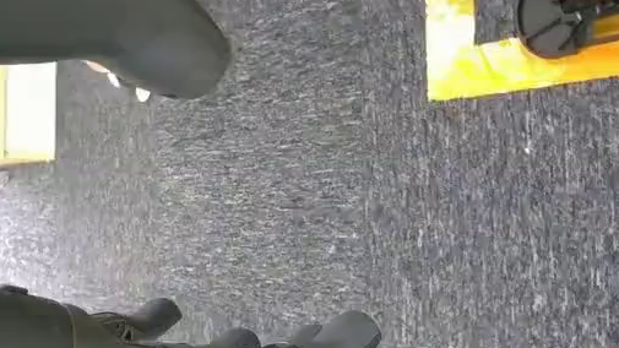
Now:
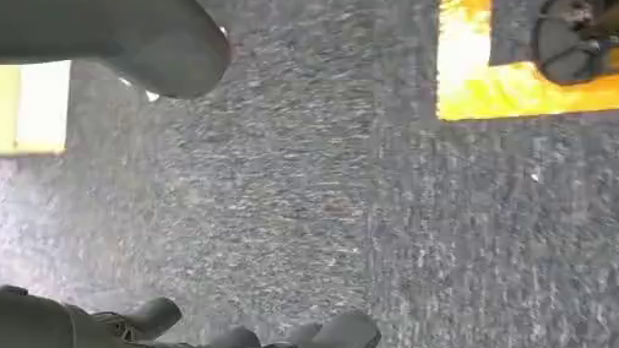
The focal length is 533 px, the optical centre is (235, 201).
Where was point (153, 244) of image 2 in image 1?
[151, 244]
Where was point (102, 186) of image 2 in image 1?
[96, 191]
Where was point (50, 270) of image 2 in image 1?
[48, 279]
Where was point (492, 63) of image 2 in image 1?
[478, 41]
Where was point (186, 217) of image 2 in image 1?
[183, 215]
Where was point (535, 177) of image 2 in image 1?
[527, 150]
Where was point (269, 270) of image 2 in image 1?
[269, 261]
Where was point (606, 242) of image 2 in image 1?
[600, 208]
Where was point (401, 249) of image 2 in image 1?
[400, 231]
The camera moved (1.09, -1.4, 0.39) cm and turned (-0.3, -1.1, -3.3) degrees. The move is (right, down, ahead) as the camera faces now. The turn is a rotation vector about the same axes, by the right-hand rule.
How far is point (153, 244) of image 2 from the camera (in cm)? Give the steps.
Match in image 1: (151, 244)
Lens distortion: small
With the camera's turn undone = (151, 244) rotated by (0.3, 1.1, 3.3) degrees = (159, 236)
Shift in y = 236 - 244 = -8 px, too small to triangulate
Estimated depth ≈ 100.9 cm
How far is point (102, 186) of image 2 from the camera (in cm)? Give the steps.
Match in image 1: (96, 191)
Lens distortion: small
With the camera's turn undone = (96, 191) rotated by (0.3, 1.1, 3.3) degrees = (108, 181)
Shift in x = 108 - 102 = 6 px, too small to triangulate
Estimated depth ≈ 114.5 cm
